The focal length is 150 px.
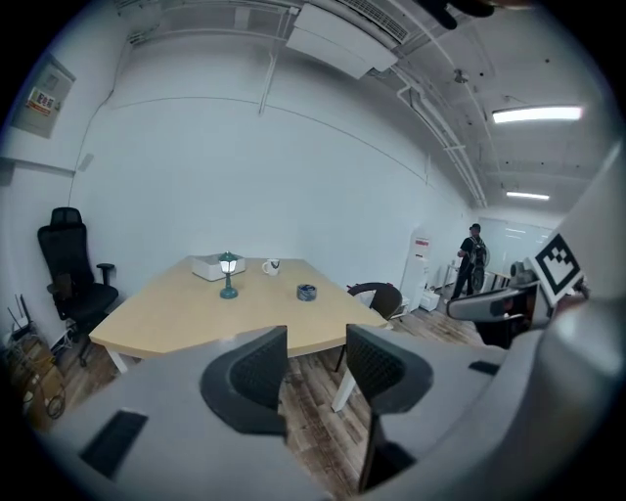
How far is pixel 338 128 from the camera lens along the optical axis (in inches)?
50.03

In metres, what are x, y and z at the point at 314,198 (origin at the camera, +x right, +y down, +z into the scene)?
(0.000, -0.483, 1.306)

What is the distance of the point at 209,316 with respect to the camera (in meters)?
0.405

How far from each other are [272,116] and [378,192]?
4.479 ft

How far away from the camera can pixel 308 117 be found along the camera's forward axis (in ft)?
3.697

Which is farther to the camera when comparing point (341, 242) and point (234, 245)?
point (341, 242)

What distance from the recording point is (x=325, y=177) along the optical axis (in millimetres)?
1311

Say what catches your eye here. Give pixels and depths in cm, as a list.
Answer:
- white mug (271, 267): 84.1 cm

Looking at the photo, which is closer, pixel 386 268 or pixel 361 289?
pixel 361 289

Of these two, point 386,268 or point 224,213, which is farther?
point 386,268

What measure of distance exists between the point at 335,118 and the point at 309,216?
110.4 centimetres

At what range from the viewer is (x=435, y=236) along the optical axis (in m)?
2.501

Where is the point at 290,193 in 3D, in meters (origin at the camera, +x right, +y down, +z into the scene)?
(-0.210, -0.496, 1.211)

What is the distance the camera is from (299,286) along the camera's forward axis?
670 mm

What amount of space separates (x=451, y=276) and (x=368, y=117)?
458.7cm

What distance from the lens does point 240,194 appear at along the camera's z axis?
3.453ft

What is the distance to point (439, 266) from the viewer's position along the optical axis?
9.479 ft

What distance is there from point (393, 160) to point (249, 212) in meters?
1.900
